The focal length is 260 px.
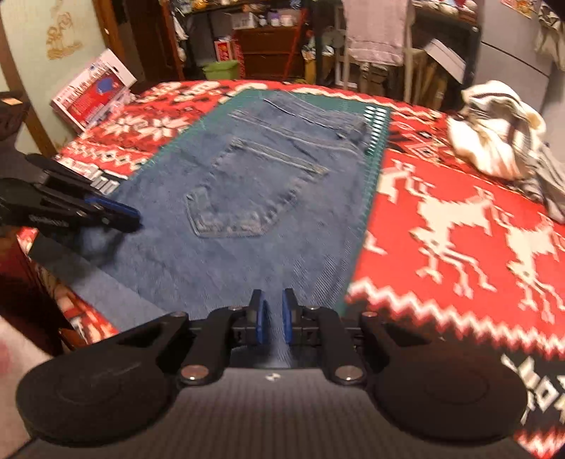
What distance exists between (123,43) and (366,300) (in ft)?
11.453

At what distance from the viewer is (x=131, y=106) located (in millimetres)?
531

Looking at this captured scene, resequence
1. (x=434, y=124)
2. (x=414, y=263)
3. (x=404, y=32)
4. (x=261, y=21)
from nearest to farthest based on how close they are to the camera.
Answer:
1. (x=414, y=263)
2. (x=434, y=124)
3. (x=404, y=32)
4. (x=261, y=21)

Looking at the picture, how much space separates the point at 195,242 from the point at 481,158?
0.365 meters

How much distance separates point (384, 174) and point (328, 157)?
0.225 ft

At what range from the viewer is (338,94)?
44.7 cm

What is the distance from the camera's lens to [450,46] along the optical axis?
969 mm

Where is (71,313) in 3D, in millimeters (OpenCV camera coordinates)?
(-194, 78, 191)

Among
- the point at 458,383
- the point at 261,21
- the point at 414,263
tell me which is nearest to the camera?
the point at 458,383

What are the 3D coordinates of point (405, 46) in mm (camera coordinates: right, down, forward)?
(584, -817, 820)

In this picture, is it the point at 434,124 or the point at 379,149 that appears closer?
the point at 379,149

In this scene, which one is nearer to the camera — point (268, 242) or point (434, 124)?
point (268, 242)

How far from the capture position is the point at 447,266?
18.8 centimetres

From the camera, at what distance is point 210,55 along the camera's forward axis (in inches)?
82.51

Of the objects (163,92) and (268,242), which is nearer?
(268,242)

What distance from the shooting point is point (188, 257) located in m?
0.205

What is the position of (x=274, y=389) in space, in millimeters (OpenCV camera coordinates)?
(1, 35, 51)

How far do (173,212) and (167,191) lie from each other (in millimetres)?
35

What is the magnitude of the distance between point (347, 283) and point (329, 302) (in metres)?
0.025

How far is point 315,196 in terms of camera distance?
0.760 feet

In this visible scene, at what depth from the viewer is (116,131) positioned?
439 millimetres

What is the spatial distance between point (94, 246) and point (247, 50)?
196.2 cm

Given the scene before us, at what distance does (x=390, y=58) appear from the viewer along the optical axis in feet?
2.884
